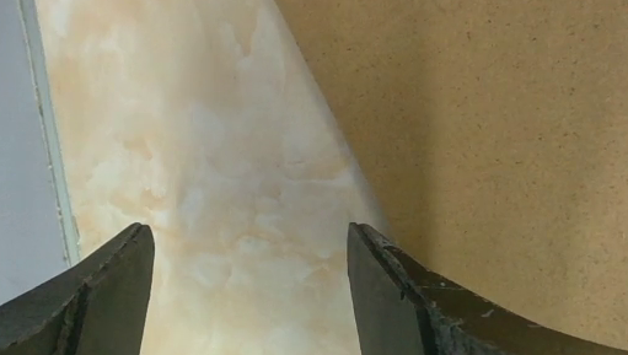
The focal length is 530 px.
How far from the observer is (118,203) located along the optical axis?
0.18 m

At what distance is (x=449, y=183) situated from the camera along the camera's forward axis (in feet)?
0.46

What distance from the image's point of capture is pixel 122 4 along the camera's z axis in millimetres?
165

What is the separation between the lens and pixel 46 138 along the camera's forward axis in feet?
0.83

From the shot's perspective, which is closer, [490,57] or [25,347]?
[25,347]

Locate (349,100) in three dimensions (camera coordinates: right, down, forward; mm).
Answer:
(9, -21, 144)

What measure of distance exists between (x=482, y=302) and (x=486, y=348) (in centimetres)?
2.7

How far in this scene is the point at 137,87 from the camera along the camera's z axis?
0.17 meters

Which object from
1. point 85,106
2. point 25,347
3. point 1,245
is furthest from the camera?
point 1,245

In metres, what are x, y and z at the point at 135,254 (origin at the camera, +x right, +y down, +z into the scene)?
(-0.043, 0.019, 0.124)

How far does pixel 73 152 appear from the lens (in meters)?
0.19

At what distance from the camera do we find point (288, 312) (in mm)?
166

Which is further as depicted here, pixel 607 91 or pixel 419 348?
pixel 607 91

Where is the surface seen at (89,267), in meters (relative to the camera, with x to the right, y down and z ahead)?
(-0.047, 0.019, 0.106)

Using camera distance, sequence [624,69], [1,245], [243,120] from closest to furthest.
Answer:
1. [624,69]
2. [243,120]
3. [1,245]

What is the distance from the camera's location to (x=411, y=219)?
14.6cm

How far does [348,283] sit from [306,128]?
46 millimetres

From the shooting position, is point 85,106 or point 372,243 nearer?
point 372,243

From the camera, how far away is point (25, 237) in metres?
0.24

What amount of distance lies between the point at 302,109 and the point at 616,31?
74mm

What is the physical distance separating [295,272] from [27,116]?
170 millimetres

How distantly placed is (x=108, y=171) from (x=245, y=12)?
7.8 cm

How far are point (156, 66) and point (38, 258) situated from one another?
0.15 m
